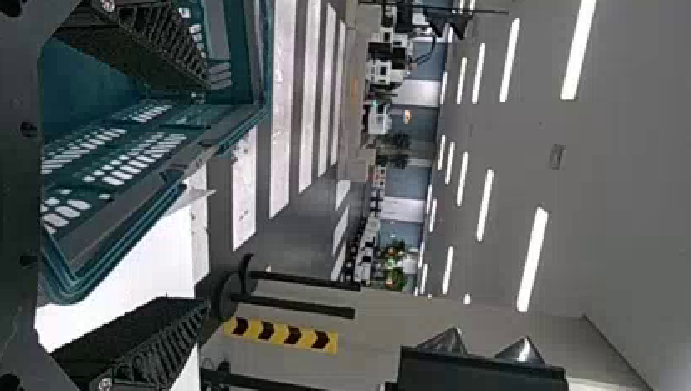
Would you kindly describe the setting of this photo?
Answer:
It is a large indoor space with a pale ceiling and long strip lights.
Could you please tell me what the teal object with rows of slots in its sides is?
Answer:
A plastic crate
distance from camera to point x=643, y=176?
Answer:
2.42 meters.
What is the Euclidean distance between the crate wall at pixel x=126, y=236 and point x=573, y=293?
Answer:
3.70 meters.
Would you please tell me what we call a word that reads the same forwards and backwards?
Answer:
A palindrome
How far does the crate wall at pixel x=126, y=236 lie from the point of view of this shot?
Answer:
0.21 meters.
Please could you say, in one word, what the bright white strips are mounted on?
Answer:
Ceiling
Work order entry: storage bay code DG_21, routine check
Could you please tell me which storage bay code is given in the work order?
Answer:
The storage bay code is DG_21.
